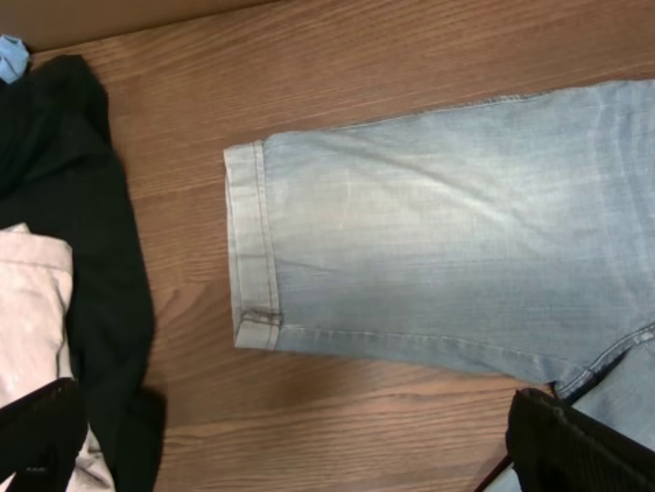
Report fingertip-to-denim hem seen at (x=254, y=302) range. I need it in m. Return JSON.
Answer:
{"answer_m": 0.315}
